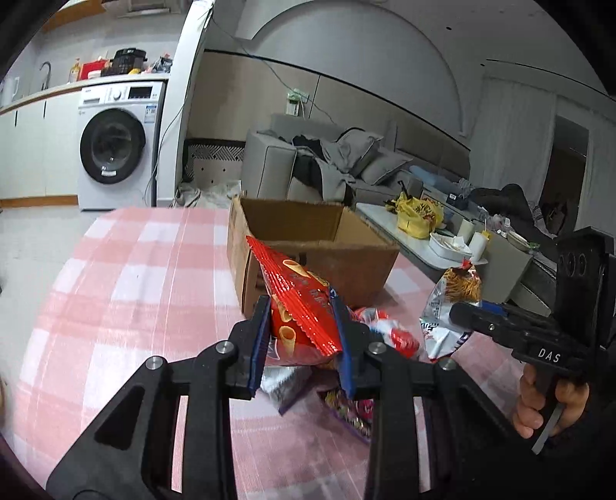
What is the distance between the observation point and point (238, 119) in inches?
91.53

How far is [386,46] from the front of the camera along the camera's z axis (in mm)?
2319

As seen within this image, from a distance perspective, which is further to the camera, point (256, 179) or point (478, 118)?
point (478, 118)

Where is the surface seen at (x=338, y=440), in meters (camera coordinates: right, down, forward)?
(0.045, 0.235, 0.203)

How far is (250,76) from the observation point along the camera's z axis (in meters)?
2.099

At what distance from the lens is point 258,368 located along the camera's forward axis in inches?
3.01

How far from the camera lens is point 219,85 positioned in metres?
2.051

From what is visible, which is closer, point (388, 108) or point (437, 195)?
point (437, 195)

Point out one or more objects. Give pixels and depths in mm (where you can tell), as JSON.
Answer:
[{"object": "cardboard box", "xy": [308, 246]}, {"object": "red snack bag", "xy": [298, 308], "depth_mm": 108}, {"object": "noodle snack bag", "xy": [446, 307]}]

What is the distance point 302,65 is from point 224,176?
1.617 meters

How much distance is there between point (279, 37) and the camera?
195.2 cm

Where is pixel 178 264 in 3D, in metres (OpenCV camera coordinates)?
(-0.243, 0.046, 0.429)

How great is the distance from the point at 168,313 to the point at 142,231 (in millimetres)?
283

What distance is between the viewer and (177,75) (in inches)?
53.29

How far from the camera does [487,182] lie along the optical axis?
360.6 cm

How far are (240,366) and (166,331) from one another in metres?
0.294

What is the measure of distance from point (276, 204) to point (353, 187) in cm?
166.9
